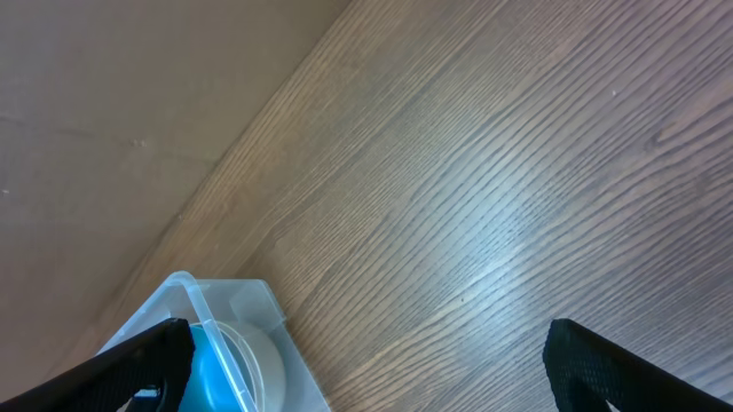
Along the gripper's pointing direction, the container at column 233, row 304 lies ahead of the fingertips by 32.0 centimetres.
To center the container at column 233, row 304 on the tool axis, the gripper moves 17.5 centimetres to the left and 25.5 centimetres down.
